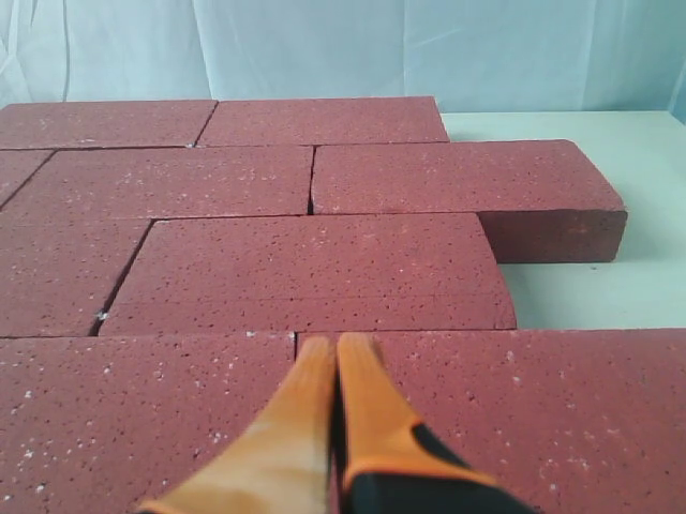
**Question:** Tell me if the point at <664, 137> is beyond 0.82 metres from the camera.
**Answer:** no

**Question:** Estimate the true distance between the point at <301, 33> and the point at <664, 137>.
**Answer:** About 0.434 metres, straight-line.

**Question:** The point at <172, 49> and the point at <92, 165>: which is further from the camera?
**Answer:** The point at <172, 49>.

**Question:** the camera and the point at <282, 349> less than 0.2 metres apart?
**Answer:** no

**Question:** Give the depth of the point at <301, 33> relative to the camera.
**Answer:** Approximately 0.643 metres.

